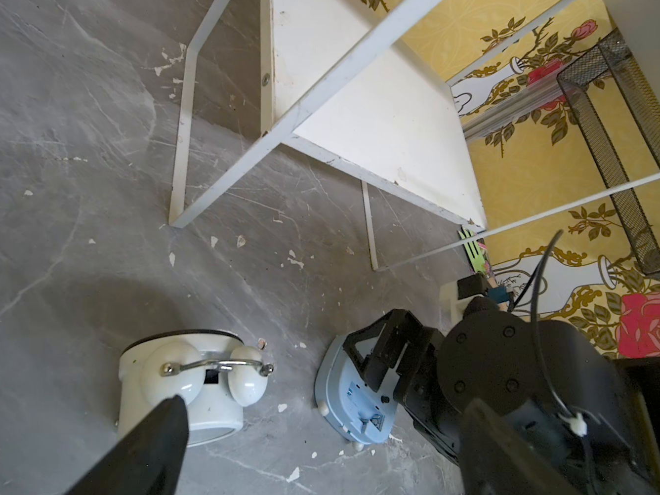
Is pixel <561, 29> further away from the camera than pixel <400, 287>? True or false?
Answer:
True
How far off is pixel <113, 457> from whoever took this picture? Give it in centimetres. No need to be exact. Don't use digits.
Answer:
Seven centimetres
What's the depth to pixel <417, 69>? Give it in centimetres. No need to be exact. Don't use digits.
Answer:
Thirty-seven centimetres
